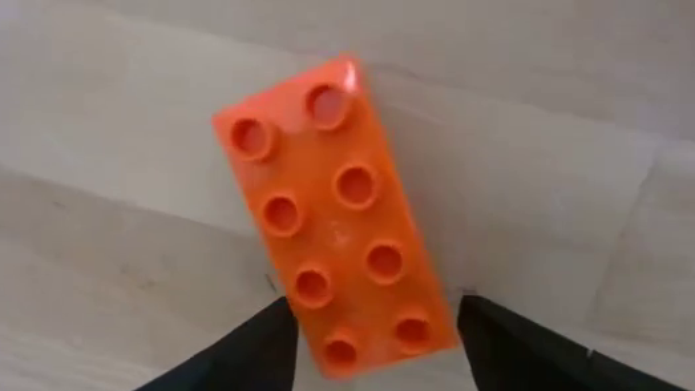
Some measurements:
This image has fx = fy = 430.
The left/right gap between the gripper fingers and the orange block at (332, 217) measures 1.2 centimetres left.
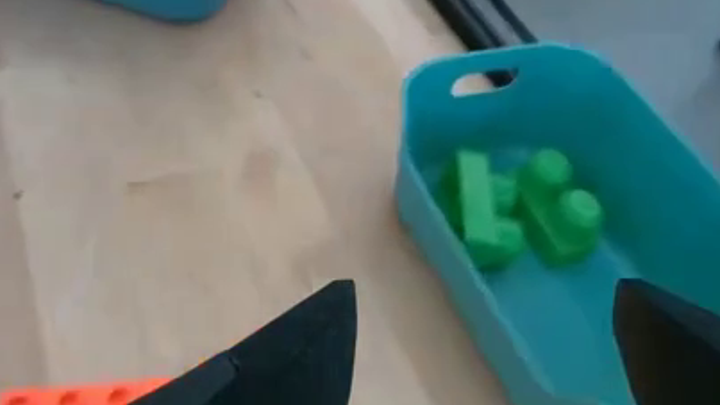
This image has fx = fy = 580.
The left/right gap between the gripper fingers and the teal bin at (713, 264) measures 13.7 centimetres right.
